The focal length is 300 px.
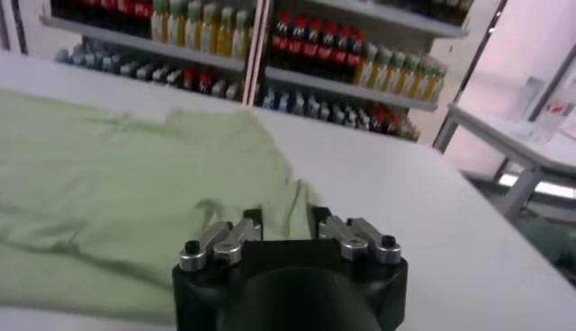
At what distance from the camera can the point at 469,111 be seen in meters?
1.19

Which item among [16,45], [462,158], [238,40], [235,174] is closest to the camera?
[235,174]

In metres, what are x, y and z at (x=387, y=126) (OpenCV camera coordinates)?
(0.491, -0.207, 1.504)

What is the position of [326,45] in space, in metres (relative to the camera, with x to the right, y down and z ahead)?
(0.161, -0.561, 1.358)

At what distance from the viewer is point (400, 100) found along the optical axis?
143.4 centimetres

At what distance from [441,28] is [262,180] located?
4.301ft

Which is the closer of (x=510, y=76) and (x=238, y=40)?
(x=238, y=40)

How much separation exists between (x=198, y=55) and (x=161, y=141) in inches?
39.98

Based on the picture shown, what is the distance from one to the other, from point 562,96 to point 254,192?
1117 millimetres

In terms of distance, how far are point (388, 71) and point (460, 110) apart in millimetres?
374

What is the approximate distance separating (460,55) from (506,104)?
0.85 m

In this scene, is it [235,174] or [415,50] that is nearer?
[235,174]

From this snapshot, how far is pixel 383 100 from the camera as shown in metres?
1.45

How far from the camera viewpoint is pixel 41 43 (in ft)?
6.05

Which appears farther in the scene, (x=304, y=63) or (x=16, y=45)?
(x=16, y=45)

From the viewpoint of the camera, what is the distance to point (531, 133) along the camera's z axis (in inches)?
41.51

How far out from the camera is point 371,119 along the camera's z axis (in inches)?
60.11

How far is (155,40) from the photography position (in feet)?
4.29

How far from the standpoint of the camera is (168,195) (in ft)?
1.17

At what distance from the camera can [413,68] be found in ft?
4.57

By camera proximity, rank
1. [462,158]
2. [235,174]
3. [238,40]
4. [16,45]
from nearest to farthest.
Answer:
[235,174] → [238,40] → [16,45] → [462,158]

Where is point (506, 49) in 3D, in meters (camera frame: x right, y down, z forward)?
(1.383, -0.758, 1.878)

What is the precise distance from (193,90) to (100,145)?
109.0 centimetres
